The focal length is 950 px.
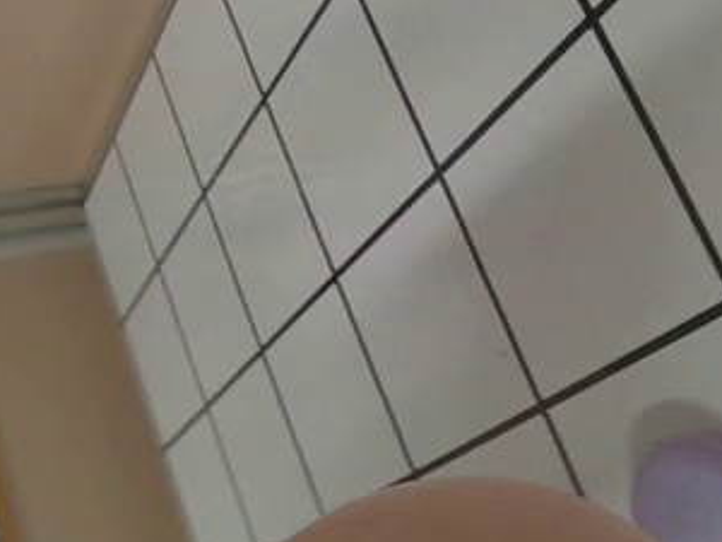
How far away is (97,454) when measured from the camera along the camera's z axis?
746 millimetres

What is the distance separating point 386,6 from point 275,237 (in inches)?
6.13

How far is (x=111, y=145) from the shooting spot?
681 millimetres

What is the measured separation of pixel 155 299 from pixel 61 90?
0.16 m

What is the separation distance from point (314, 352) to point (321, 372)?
0.035 feet

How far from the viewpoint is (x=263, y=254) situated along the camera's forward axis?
515mm

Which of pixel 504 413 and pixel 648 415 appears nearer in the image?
pixel 648 415

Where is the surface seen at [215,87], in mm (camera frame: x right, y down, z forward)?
(-79, -100, 530)

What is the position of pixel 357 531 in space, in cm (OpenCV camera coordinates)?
(0.0, 2.3, 8.4)

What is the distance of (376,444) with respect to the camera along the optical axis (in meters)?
0.45

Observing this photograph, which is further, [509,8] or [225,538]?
[225,538]

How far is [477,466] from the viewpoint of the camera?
0.39 metres

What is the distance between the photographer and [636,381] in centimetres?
30.8

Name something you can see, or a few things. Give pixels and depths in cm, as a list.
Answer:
- purple disc (708, 499): 26.7 cm

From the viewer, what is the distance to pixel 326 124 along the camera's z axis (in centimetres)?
44.1

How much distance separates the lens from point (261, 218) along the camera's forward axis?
510 mm

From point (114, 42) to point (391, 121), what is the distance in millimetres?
297

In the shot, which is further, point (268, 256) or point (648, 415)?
point (268, 256)
